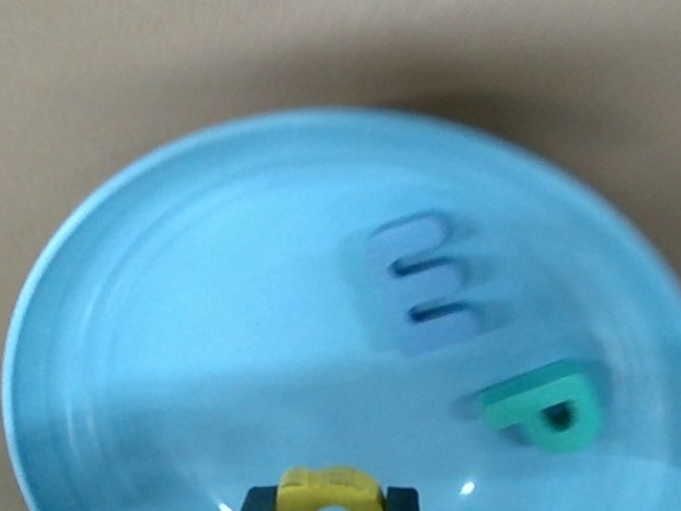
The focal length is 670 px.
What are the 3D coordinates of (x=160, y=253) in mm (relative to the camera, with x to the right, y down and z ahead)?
(-49, 0, 185)

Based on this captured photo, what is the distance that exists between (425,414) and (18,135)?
0.458 feet

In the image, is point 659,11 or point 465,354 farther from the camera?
point 465,354

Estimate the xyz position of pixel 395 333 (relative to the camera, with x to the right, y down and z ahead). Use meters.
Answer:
(0.015, 0.021, 0.182)

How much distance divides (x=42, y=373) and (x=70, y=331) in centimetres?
1.5

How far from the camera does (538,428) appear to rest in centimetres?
18.5

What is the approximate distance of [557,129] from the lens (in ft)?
0.560

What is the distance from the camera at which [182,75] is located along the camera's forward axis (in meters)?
0.179

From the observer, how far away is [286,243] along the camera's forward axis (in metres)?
0.183

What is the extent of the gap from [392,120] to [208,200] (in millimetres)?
55

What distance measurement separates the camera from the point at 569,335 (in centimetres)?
17.9

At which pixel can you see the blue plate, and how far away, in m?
[160,369], 0.200 m

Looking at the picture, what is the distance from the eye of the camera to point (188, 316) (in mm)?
194

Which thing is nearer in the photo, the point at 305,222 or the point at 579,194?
the point at 579,194

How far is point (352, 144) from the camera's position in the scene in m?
0.161

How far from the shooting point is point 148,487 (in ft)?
0.697

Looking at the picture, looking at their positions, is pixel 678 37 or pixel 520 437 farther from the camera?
pixel 520 437
